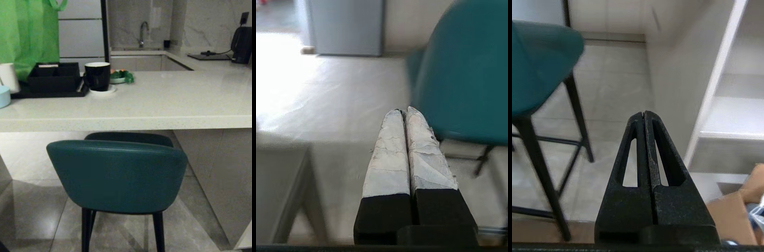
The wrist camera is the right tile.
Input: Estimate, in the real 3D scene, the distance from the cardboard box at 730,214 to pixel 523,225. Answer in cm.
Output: Close to 71.2 cm.
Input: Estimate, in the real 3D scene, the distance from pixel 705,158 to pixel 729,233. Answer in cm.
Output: Close to 35.7 cm.
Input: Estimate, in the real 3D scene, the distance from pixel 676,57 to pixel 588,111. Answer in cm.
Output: Close to 70.6 cm.
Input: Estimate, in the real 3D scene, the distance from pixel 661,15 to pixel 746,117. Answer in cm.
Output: Close to 77.6 cm.
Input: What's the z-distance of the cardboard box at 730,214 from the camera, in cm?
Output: It's roughly 68.6 cm from the lens.
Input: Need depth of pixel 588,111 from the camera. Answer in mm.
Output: Approximately 1326 mm.
